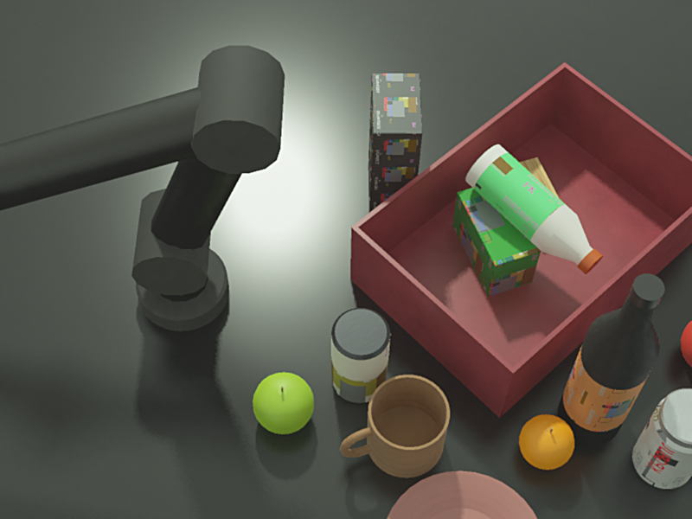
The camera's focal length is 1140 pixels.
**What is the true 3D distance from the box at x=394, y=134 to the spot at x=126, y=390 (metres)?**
0.44

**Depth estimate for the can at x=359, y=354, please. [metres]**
1.25

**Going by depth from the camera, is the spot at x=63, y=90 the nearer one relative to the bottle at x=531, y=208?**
No.

